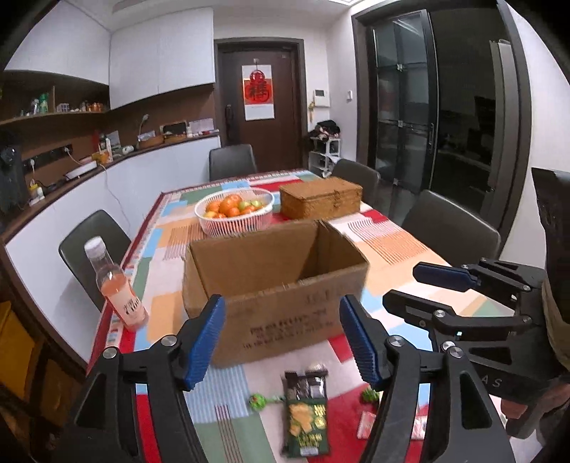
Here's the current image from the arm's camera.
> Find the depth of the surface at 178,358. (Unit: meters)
0.07 metres
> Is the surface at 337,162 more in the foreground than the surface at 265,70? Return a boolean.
True
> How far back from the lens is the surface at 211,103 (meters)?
1.78 metres
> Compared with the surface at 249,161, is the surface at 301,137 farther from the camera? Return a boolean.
True
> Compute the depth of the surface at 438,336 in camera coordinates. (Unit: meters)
0.08 metres
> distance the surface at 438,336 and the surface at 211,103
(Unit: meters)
2.35 metres
